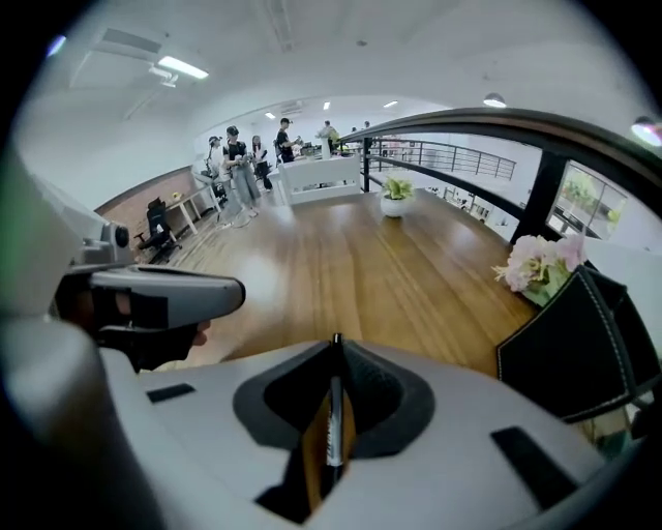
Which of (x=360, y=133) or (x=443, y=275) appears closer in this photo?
(x=443, y=275)

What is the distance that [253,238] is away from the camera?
34.1 cm

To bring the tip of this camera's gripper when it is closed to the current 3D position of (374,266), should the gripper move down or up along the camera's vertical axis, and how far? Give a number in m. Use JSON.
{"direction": "up", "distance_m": 0.049}

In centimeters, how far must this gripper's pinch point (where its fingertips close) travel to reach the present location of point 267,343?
9.0

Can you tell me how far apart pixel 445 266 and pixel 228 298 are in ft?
0.868

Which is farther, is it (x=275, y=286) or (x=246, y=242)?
(x=246, y=242)

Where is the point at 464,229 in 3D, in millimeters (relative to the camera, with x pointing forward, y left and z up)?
(278, -279, 75)

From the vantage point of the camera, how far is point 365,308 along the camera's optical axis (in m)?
0.174

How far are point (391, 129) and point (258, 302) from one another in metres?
1.022

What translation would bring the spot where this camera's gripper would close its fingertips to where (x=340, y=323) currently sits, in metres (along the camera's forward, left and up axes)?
(0.057, -0.012, -0.012)

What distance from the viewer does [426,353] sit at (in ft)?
0.413

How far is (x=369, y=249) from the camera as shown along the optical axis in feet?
0.842

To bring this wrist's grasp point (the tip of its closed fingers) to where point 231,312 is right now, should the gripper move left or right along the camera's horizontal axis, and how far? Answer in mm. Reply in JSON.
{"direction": "left", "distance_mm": 70}

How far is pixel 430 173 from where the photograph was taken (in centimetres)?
53.3

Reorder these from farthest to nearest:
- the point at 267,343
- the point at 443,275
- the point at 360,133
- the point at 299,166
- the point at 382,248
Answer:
the point at 360,133 > the point at 299,166 > the point at 382,248 > the point at 443,275 > the point at 267,343

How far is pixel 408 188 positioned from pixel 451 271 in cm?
19.8

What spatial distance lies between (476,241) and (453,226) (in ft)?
0.213

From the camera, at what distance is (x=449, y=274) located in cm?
19.4

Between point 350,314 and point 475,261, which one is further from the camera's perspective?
point 475,261

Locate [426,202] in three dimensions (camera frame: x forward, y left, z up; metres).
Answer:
(0.400, -0.264, 0.180)

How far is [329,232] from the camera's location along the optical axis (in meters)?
0.317

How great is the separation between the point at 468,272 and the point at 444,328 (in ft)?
0.361

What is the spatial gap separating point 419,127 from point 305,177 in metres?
0.535

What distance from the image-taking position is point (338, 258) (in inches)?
9.79

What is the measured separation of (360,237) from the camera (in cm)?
28.9

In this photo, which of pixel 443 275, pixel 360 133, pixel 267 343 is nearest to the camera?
pixel 267 343

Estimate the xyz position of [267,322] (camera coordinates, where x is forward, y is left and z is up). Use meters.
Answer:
(0.173, 0.083, -0.071)
